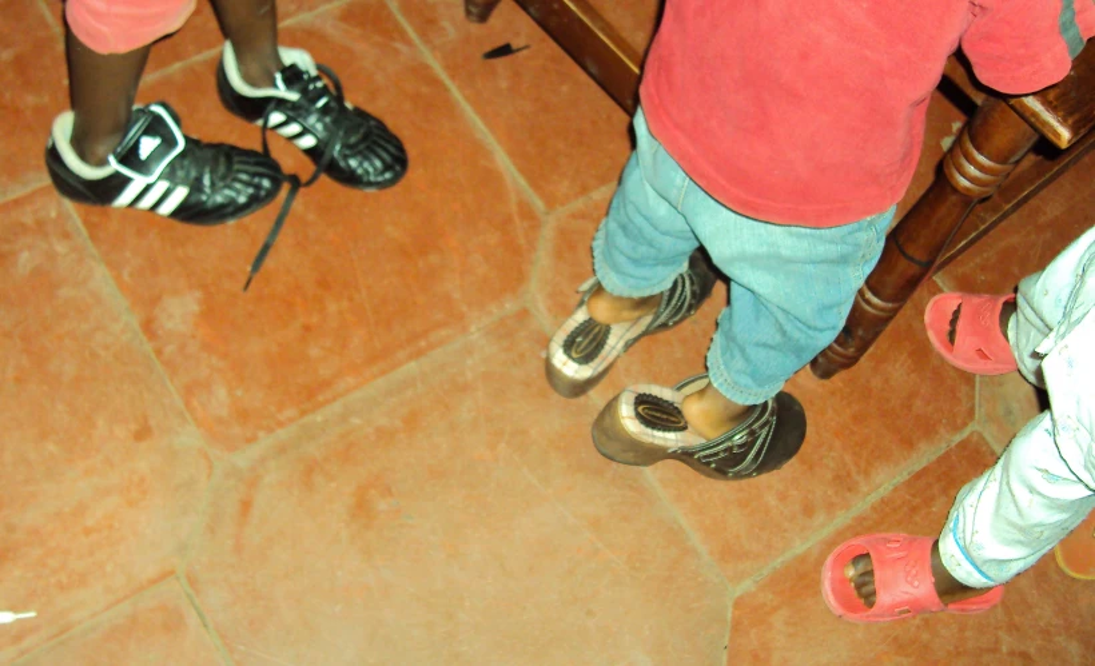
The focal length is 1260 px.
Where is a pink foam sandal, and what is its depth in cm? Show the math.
Pixel: (892, 581)
Opposite edges: (821, 571), (1003, 595)
Span in pixels = sqrt((1003 - 821)**2 + (595 - 571)**2) = 184 px
Actual span ~ 15.0 cm
Distance from the camera = focal length * actual span / span in pixels = 1260 * 15.0 / 184 = 102.7 cm
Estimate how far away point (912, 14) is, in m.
0.701
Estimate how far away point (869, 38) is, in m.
0.709
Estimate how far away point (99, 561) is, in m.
1.003
